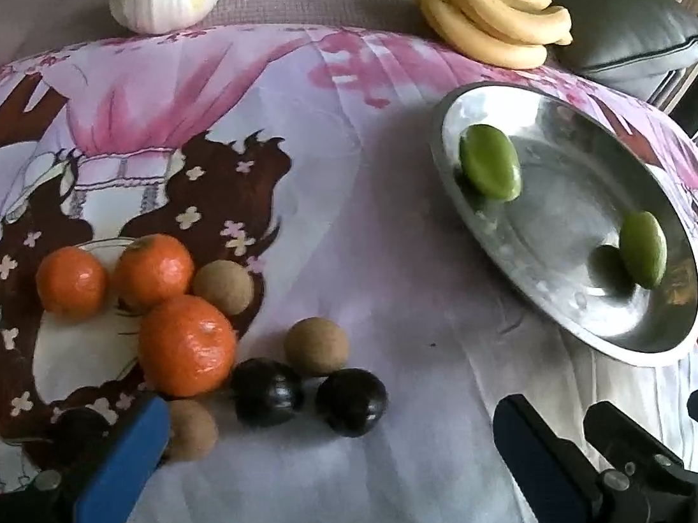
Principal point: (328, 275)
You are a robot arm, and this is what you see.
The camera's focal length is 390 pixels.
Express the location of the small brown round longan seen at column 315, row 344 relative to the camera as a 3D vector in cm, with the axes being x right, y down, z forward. (-0.6, 2.4, 16.1)
